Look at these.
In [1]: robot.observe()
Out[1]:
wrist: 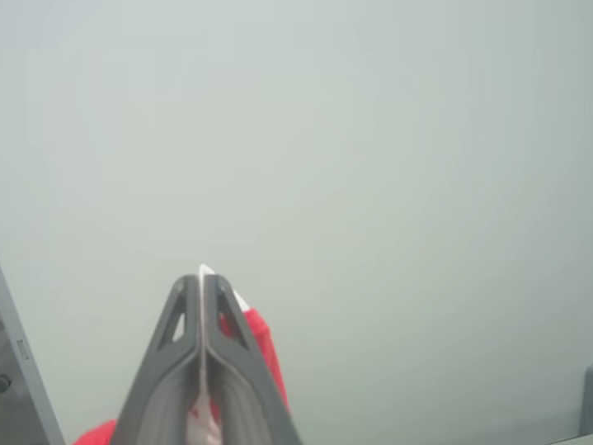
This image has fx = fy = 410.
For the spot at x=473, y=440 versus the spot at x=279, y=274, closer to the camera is the spot at x=279, y=274.
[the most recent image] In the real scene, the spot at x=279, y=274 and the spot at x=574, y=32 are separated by 514mm, point to point.
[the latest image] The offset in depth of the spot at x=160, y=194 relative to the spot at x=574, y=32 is -120mm.
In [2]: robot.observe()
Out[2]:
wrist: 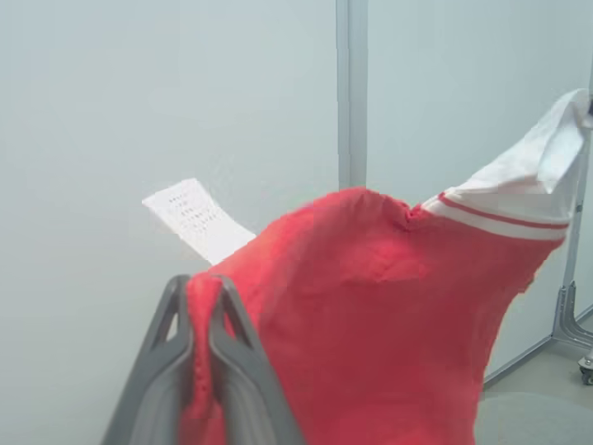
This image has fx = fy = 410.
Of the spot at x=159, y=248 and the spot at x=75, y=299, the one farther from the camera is the spot at x=159, y=248.
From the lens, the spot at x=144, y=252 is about 453mm away.
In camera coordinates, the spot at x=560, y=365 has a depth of 1301mm.
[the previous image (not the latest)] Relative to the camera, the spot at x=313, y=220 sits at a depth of 582mm.
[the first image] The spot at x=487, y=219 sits 666mm from the camera.
